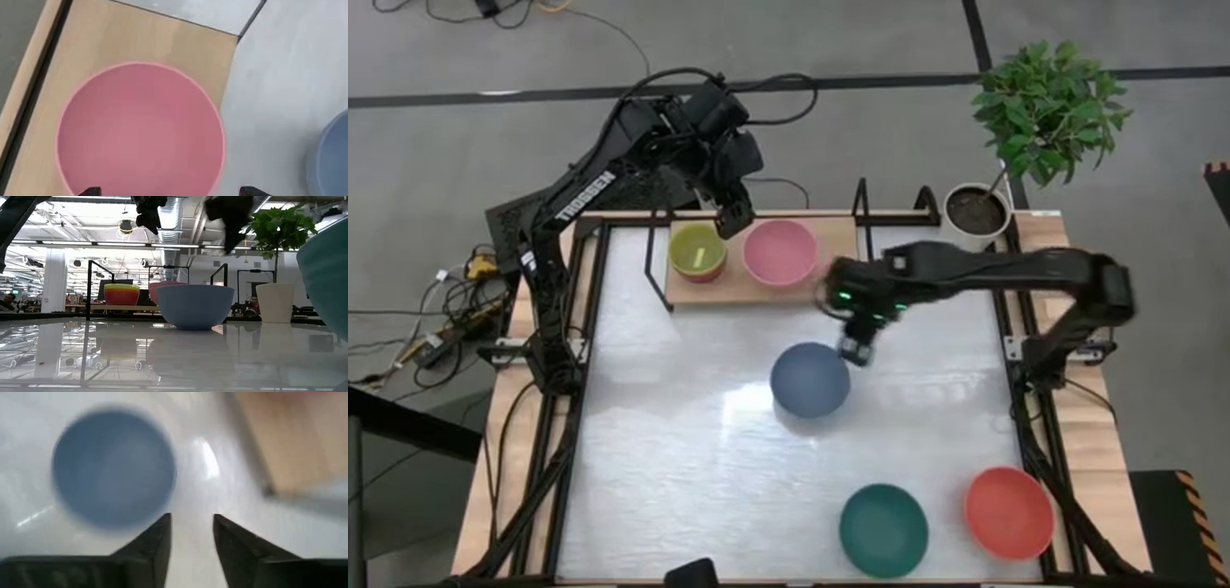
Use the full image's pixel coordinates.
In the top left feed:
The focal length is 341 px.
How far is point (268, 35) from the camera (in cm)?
44.2
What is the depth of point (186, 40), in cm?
38.2
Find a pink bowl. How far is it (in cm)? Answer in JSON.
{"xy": [141, 146], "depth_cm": 36.3}
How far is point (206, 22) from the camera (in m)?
0.441
